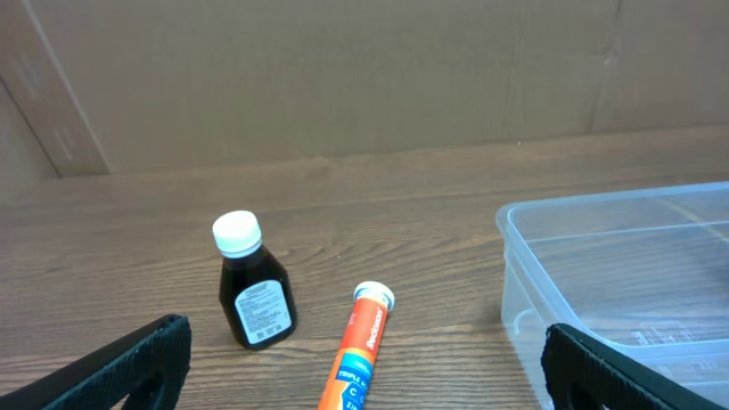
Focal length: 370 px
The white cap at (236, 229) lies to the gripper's left.
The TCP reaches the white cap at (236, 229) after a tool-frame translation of 3.5 inches left, 2.1 inches down and 5.8 inches forward.
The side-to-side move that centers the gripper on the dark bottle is 3.1 inches left.
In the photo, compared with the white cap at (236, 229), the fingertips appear lower.
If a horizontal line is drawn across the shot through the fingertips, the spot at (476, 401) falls below it.
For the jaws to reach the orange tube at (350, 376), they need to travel 0.4 inches left, 5.1 inches down and 3.7 inches forward.
